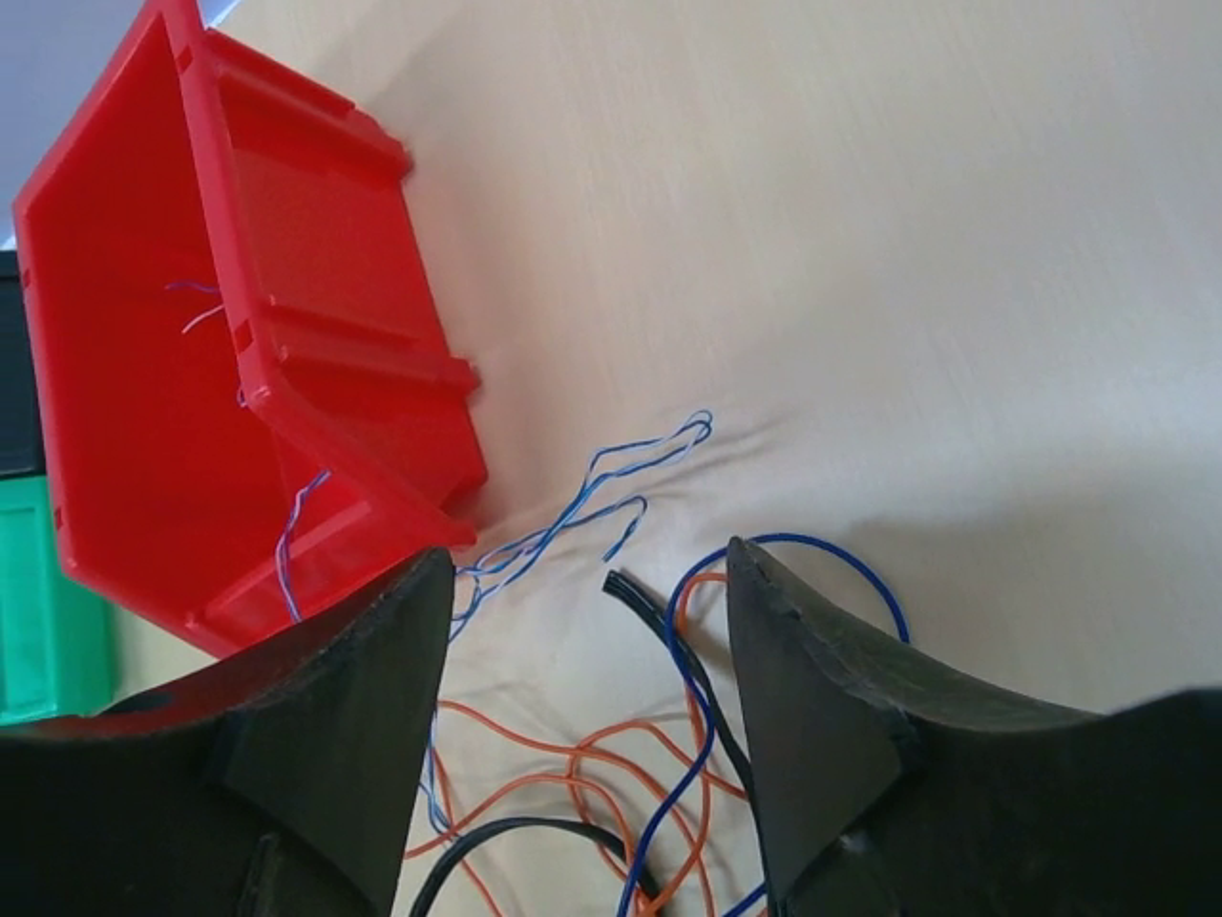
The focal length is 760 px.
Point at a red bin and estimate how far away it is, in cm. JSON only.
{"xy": [205, 167], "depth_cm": 20.1}
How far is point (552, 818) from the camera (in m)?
0.217
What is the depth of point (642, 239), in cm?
21.6
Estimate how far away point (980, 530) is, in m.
0.162
